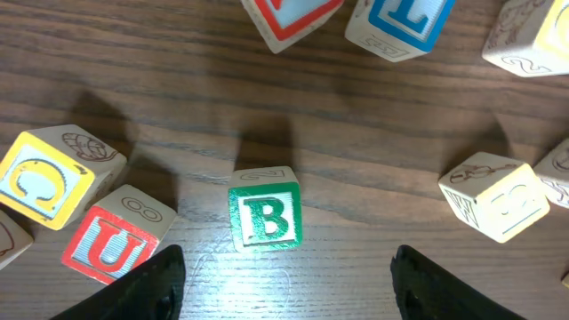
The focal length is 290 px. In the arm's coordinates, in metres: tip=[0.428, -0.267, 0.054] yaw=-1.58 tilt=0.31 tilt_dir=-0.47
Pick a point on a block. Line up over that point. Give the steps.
Block: pixel (491, 188)
Going straight down, the gripper lands at: (275, 228)
Offset right in the image ≈ 0.099 m
Offset up in the image ≈ 0.015 m
Image right, in the arm's axes = (cos(yaw), sin(yaw)) = (cos(-1.58), sin(-1.58)) = (-0.009, -1.000)
Image up, in the arm's axes = (-sin(yaw), cos(yaw)) = (1.000, -0.009)
Move = offset right × image right + offset up × image up = 0.099 × (-0.009, -1.000) + 0.015 × (1.000, -0.009) = (0.014, -0.099) m
Goal = tip + move = (0.428, -0.267) + (0.014, -0.099) = (0.442, -0.366) m
Distance to move = √(0.014² + (-0.099)²) = 0.100 m
Lined up before the move (within 0.02 m)? 0.100 ≥ 0.02, so no
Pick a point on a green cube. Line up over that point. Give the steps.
Green cube: pixel (265, 208)
Going straight down, the gripper lands at: (275, 228)
Offset right in the image ≈ -0.004 m
Offset up in the image ≈ 0.009 m
Image right, in the arm's axes = (cos(yaw), sin(yaw)) = (cos(-1.58), sin(-1.58)) = (-0.009, -1.000)
Image up, in the arm's axes = (-sin(yaw), cos(yaw)) = (1.000, -0.009)
Move = offset right × image right + offset up × image up = -0.004 × (-0.009, -1.000) + 0.009 × (1.000, -0.009) = (0.009, 0.004) m
Goal = tip + move = (0.428, -0.267) + (0.009, 0.004) = (0.437, -0.263) m
Distance to move = √(0.009² + 0.004²) = 0.010 m
Lined up before the move (within 0.02 m)? 0.010 < 0.02, so yes
